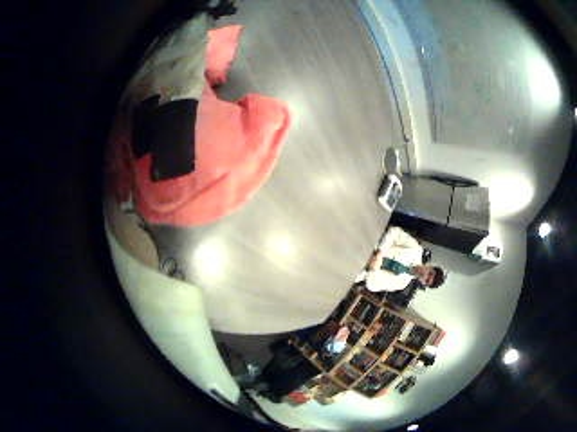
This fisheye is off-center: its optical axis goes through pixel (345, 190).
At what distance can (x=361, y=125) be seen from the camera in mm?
458

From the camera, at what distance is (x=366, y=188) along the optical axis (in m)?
0.55

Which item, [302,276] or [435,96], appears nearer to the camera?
[302,276]

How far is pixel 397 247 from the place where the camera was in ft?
3.50

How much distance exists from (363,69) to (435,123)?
1.44 metres

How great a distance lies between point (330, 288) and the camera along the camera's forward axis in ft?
1.59

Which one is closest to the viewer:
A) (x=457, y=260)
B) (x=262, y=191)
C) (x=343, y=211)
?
(x=262, y=191)

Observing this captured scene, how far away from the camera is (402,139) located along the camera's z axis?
1793 millimetres

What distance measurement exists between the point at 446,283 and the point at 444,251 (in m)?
0.51

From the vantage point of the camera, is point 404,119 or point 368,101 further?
point 404,119

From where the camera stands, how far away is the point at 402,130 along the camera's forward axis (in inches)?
66.59

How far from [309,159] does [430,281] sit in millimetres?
1236

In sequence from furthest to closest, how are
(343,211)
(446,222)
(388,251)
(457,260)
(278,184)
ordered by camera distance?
(457,260) → (446,222) → (388,251) → (343,211) → (278,184)

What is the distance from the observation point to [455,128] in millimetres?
1241

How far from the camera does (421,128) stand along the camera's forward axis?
152.9 cm

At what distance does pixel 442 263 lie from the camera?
162.3 centimetres

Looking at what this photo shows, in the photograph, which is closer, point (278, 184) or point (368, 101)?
point (278, 184)

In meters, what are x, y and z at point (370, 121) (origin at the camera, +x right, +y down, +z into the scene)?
(0.096, -0.275, 0.499)

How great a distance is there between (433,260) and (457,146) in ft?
5.53

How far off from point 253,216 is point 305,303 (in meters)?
0.39

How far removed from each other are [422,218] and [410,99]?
1.50 meters

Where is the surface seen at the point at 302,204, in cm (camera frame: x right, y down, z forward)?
(-11.3, 3.6, 33.3)

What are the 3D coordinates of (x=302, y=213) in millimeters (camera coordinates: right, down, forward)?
(-115, 59, 337)
